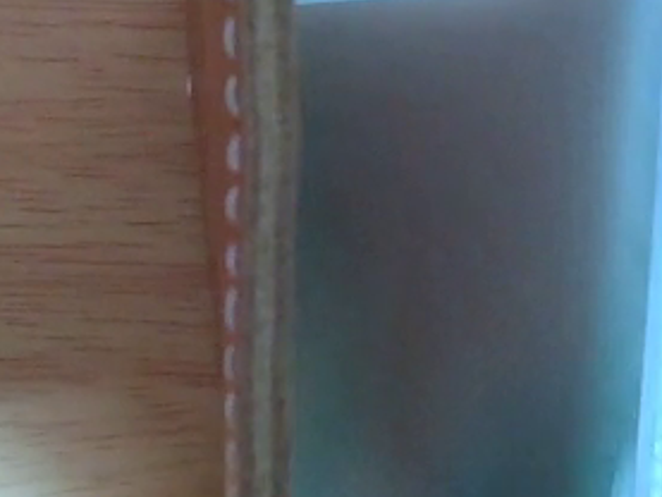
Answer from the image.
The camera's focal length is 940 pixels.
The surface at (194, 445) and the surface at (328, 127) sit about 5cm from each other.
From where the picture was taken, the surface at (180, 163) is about 13cm away.
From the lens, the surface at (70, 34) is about 12cm away.
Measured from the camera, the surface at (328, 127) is 12cm away.
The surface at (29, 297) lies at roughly 12cm from the camera.
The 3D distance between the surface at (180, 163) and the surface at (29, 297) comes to 3cm.
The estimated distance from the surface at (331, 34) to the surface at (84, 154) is 4cm.
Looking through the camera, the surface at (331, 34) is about 12cm away.
